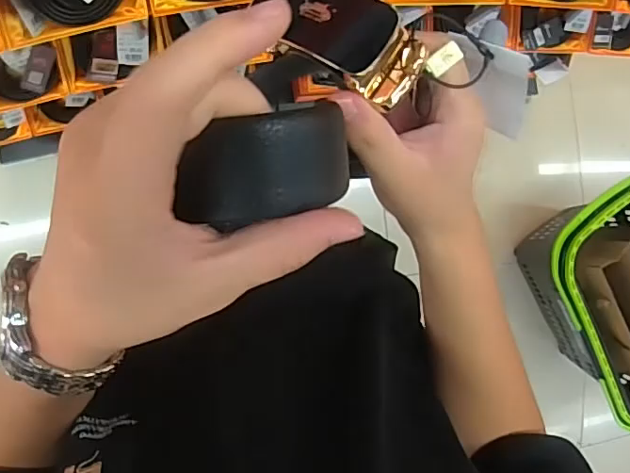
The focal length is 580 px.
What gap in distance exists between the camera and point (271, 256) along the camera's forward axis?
0.189 meters

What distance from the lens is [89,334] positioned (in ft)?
0.646

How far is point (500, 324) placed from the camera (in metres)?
0.360

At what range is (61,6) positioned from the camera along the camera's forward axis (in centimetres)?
51.3

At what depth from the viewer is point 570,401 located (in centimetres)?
158.4

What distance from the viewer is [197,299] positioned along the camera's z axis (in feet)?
0.619

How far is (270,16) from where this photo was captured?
0.142 metres

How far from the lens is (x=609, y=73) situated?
1509mm

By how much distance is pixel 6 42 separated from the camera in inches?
20.36

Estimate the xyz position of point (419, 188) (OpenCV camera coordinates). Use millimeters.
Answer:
(52, -25, 289)
